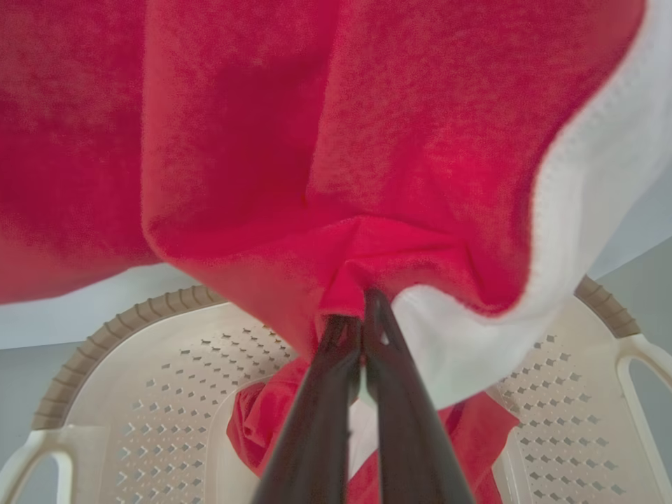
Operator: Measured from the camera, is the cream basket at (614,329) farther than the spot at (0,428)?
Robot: no
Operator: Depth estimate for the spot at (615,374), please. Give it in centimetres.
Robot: Somewhere near 13.9 centimeters.
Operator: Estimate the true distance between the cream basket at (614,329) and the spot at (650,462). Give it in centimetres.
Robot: Looks like 5.5 centimeters.
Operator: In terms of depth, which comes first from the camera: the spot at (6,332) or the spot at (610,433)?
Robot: The spot at (610,433), by the look of it.
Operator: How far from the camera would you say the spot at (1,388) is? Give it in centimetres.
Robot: Around 28.6 centimeters.
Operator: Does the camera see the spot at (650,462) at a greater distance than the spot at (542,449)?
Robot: no
